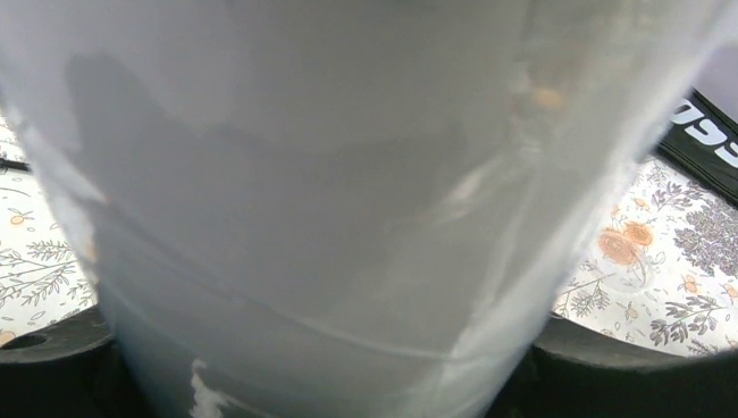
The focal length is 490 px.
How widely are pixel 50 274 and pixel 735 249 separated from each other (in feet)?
2.196

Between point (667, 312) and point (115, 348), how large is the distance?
0.515 meters

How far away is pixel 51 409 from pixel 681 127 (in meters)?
0.747

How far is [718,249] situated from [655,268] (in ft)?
0.334

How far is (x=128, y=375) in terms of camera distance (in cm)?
8.1

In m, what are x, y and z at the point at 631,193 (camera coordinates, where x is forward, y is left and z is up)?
(0.575, -0.298, 0.018)

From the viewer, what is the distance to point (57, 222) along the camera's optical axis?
1.195 feet

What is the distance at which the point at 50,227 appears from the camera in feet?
1.182

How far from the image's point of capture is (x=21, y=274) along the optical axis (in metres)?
0.334

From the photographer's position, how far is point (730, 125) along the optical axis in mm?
677

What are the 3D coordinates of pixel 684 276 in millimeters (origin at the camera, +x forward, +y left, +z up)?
(513, -315, -67)

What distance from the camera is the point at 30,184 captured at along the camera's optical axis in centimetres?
37.8

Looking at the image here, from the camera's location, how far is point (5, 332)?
0.308 meters

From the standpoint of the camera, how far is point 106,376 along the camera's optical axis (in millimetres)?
73

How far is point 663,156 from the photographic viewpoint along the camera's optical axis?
2.090 ft

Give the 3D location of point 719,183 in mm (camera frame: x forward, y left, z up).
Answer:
(615, -421, 31)

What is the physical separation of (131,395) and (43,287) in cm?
31.8
